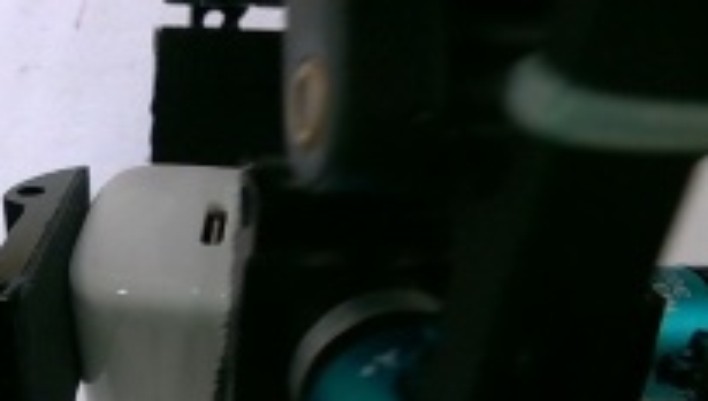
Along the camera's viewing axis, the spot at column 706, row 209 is 26.0 cm out.
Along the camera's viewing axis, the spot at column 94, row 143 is 26.3 cm out.
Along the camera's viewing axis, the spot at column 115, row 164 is 26.1 cm out.
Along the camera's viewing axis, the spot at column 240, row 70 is 11.4 cm out.
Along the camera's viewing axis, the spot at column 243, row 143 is 11.8 cm out.
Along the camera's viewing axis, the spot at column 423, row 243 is 8.2 cm out.
